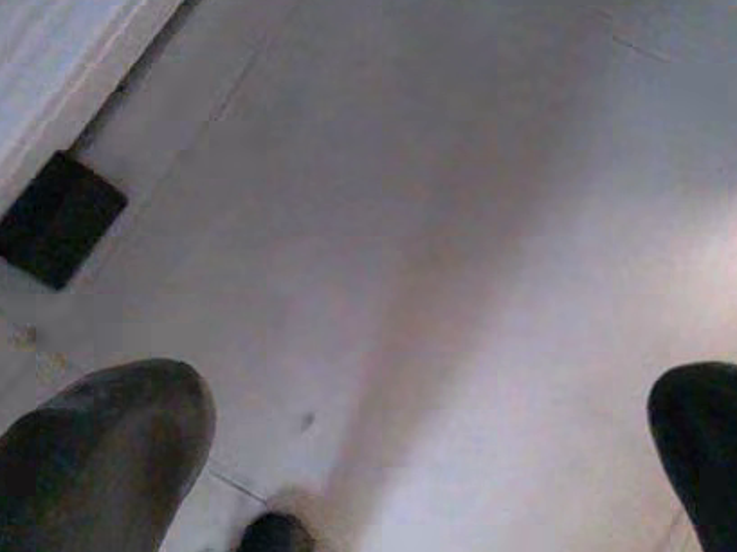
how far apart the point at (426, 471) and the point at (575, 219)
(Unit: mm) Measured point to point, the point at (426, 471) and the point at (575, 219) are 263 mm apart.
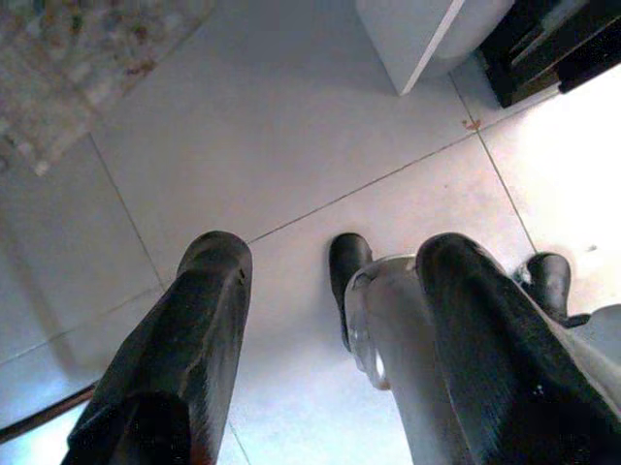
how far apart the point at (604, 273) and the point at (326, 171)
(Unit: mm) Measured point to point, the point at (604, 273) and the point at (326, 171) are 455 mm apart.
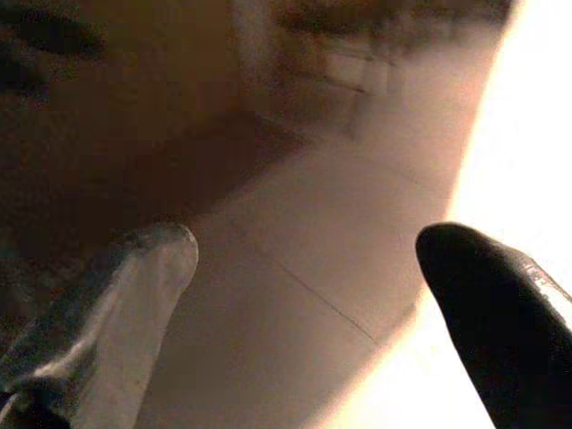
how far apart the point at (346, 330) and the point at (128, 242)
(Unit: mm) Measured point to point, the point at (346, 330) and the point at (128, 242) are 748 mm apart.
